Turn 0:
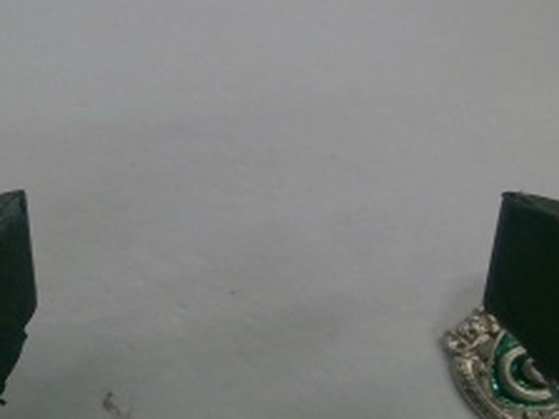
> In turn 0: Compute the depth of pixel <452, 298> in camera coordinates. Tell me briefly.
Around 5.7 inches.
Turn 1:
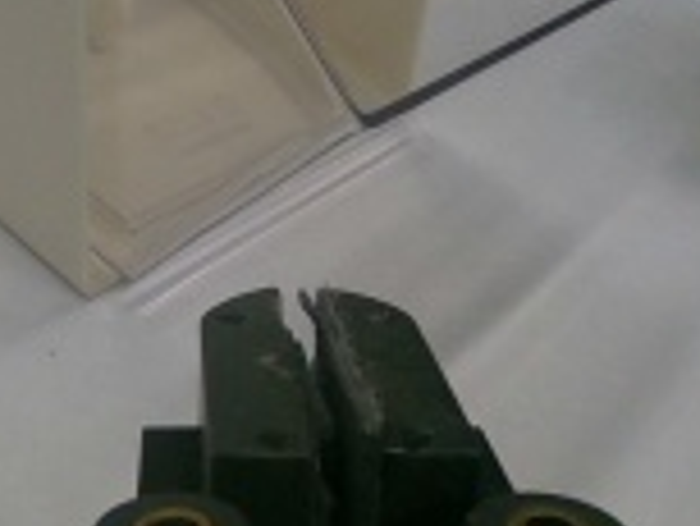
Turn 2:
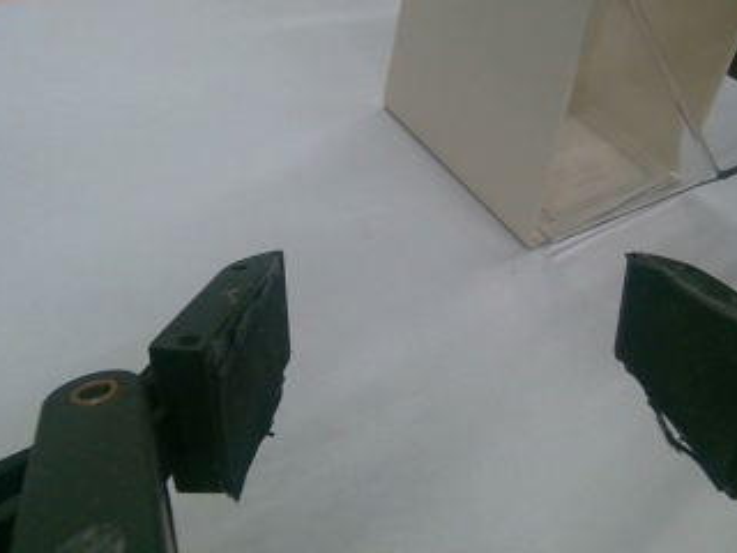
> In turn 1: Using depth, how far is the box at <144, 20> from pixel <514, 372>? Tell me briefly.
Approximately 6.1 inches.
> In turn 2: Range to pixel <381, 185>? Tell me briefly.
9.7 inches or so.
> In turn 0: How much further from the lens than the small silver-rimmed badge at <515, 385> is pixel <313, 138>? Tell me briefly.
Estimated 1.3 inches.
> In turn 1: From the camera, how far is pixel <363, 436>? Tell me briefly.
3.3 inches from the camera.
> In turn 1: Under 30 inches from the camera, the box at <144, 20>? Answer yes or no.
Yes.
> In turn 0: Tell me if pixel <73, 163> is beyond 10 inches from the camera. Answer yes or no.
No.
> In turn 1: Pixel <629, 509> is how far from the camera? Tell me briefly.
Depth: 9.1 inches.
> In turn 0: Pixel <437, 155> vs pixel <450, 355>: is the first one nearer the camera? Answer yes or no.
No.
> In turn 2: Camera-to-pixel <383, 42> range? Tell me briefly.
13.7 inches or so.
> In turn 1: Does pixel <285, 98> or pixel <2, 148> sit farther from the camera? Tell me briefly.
I think pixel <285, 98>.
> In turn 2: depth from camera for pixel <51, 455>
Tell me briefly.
Its depth is about 2.2 inches.
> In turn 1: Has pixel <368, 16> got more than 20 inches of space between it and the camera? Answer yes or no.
No.
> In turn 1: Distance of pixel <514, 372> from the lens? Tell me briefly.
Looks like 9.9 inches.
